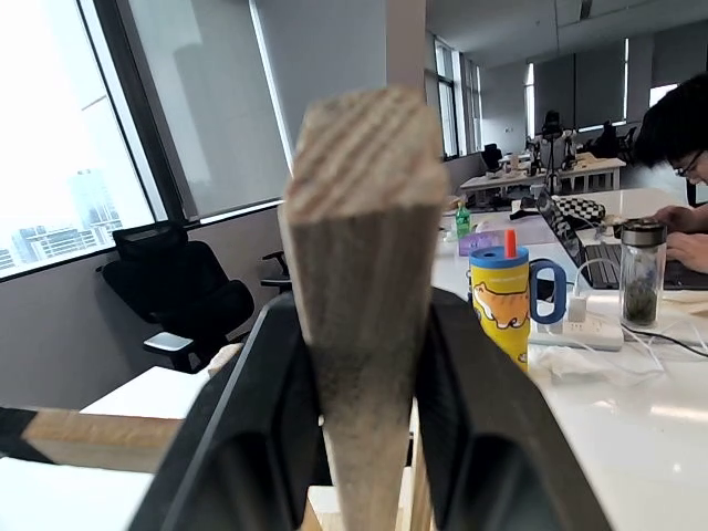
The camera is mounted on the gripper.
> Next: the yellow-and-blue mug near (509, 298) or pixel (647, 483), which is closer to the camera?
Pixel (647, 483).
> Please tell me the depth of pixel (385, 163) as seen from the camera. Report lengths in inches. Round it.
Around 2 in.
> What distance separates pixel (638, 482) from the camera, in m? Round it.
0.36 m.
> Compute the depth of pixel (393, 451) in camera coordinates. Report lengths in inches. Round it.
Roughly 3 in from the viewpoint.
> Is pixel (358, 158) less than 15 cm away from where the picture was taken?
Yes
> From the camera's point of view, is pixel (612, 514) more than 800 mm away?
No
